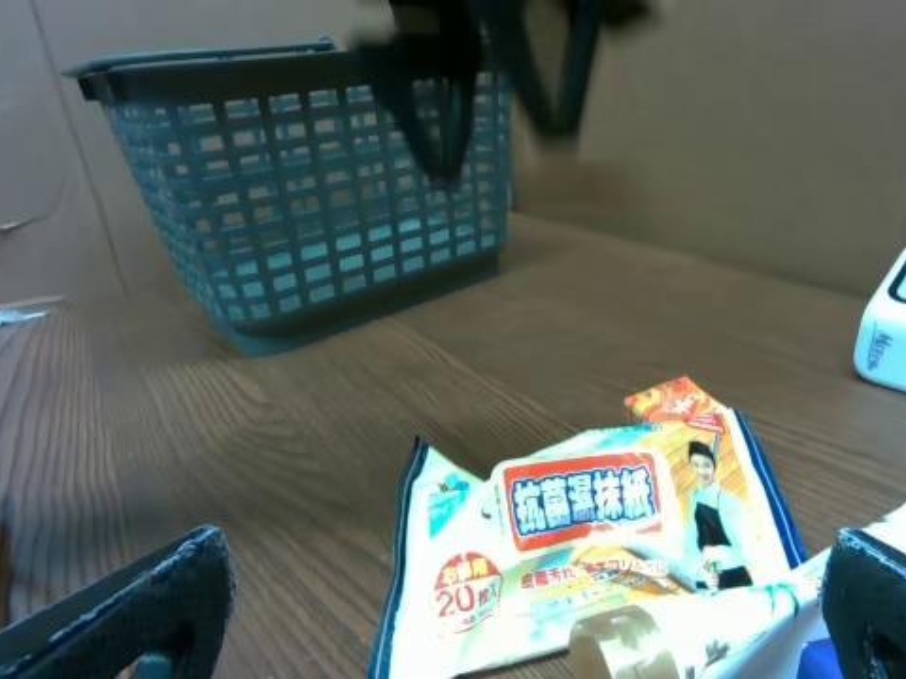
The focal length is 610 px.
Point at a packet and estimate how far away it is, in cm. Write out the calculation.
Position in the image: (553, 544)
Endpoints: (395, 564), (785, 509)
Span in pixels = √((785 - 395)² + (564 - 509)²) = 394 px
Real span ≈ 20.7 cm
Distance from the camera = focal length · real span / span in pixels = 610 · 20.7 / 394 = 32.0 cm
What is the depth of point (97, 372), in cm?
61.5
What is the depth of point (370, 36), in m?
0.284
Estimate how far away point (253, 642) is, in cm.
30.6
